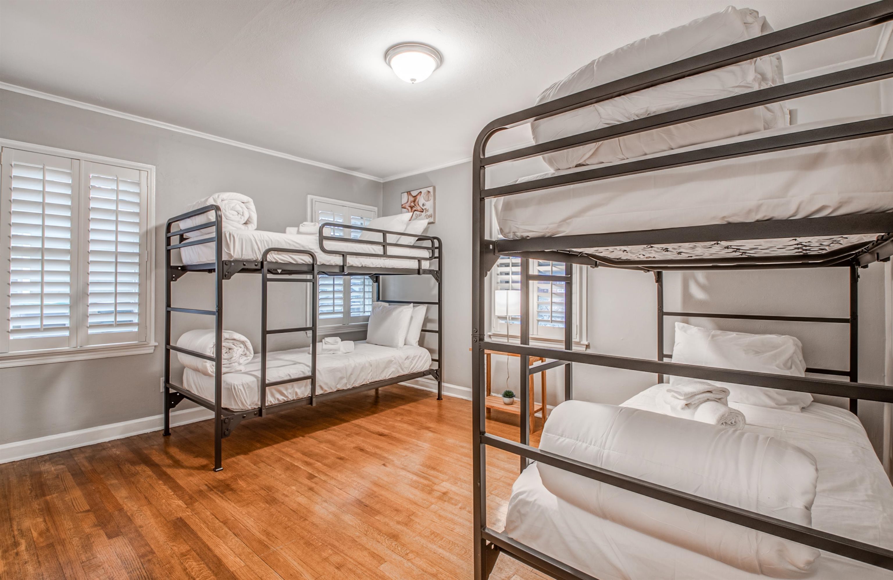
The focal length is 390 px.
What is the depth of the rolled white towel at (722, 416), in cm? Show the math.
Endpoints: (696, 409), (745, 419)
Real span: about 20.8 cm
Span in the image = sqrt((745 - 696)^2 + (419 - 409)^2) = 50 px
Depth = focal length * real span / span in the image = 390 * 20.8 / 50 = 162.2 cm
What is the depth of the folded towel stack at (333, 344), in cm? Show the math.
Endpoints: (317, 345), (354, 345)
Real span: about 34.7 cm
Span in the image = 354 - 317 = 37 px
Depth = focal length * real span / span in the image = 390 * 34.7 / 37 = 365.8 cm
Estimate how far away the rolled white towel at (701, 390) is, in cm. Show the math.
Endpoints: (666, 392), (729, 392)
Real span: about 28.8 cm
Span in the image = 729 - 666 = 63 px
Depth = focal length * real span / span in the image = 390 * 28.8 / 63 = 178.3 cm
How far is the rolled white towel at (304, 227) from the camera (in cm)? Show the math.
Endpoints: (286, 227), (319, 228)
Real span: about 29.3 cm
Span in the image = sqrt((319 - 286)^2 + (228 - 227)^2) = 33 px
Depth = focal length * real span / span in the image = 390 * 29.3 / 33 = 346.3 cm
